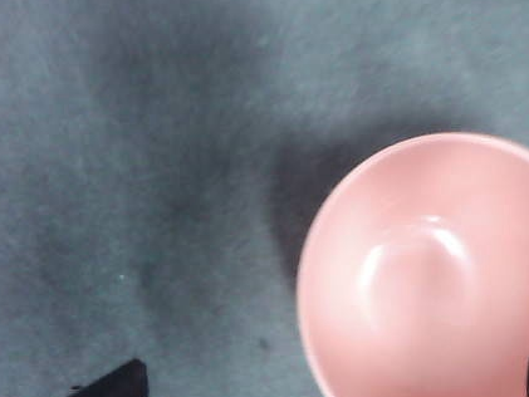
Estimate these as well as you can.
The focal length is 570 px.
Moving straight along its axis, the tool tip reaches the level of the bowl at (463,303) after 12.2 centimeters.
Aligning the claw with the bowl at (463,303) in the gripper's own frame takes 5.4 centimeters right and 4.6 centimeters down.
